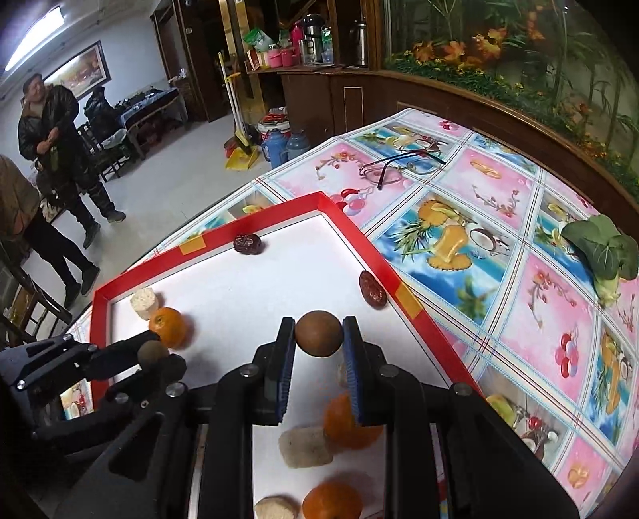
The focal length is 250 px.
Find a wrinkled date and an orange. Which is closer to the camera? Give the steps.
Wrinkled date: at (374, 292), depth ≈ 17.4 cm
Orange: at (342, 431), depth ≈ 10.6 cm
Comparison: 10.6 < 17.4
Answer: orange
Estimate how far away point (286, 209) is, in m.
0.227
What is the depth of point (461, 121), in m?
0.820
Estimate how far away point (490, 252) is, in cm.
20.2
